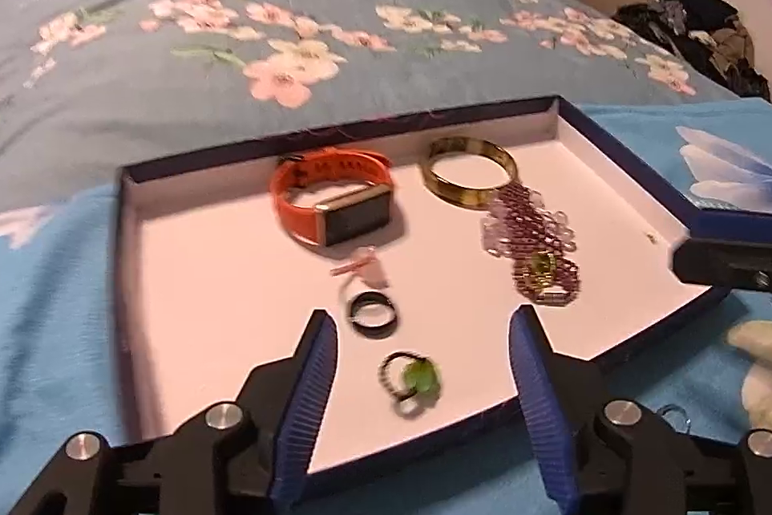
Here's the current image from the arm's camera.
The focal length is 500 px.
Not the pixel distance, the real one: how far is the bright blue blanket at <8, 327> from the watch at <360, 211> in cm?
roughly 19.0 centimetres
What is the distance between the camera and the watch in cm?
roughly 24.3 centimetres
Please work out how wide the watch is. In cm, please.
roughly 6.1 centimetres
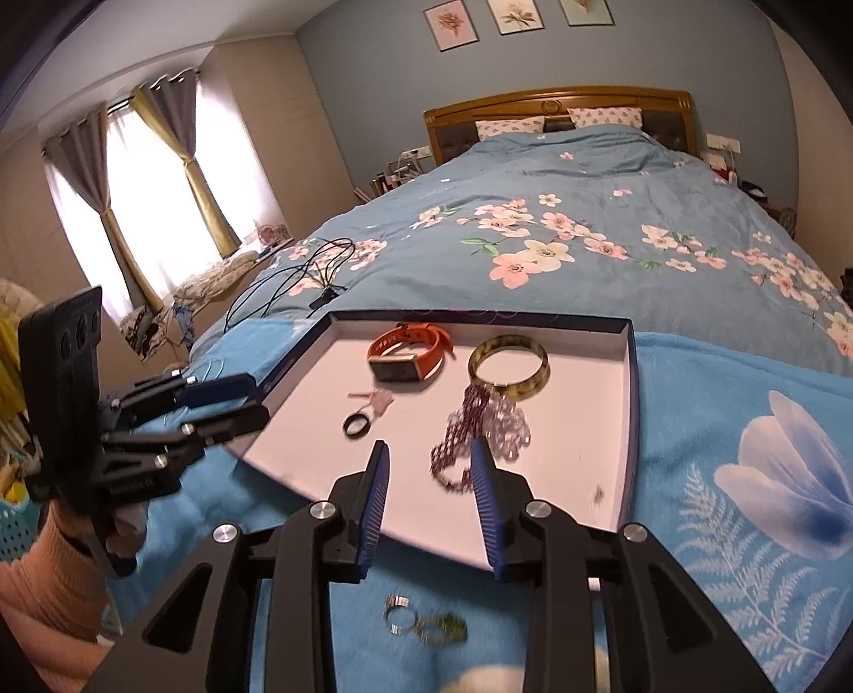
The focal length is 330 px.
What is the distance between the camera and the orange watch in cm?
roughly 26.1 centimetres
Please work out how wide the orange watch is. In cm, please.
roughly 7.4 centimetres
